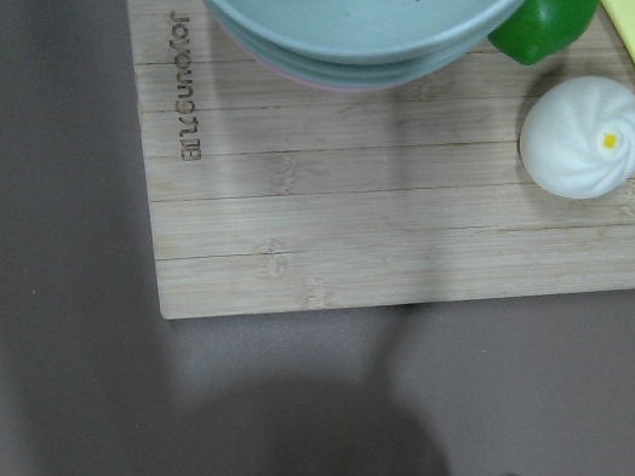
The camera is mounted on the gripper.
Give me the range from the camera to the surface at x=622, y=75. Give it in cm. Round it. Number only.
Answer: 30
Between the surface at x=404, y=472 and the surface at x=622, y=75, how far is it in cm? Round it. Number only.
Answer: 26
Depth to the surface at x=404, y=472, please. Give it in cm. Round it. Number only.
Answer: 34
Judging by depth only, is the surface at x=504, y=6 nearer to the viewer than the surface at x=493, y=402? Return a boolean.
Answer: True
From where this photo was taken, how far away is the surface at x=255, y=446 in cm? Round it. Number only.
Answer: 33
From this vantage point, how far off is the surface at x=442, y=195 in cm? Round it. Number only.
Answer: 30
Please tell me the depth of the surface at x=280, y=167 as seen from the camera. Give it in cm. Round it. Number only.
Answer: 29
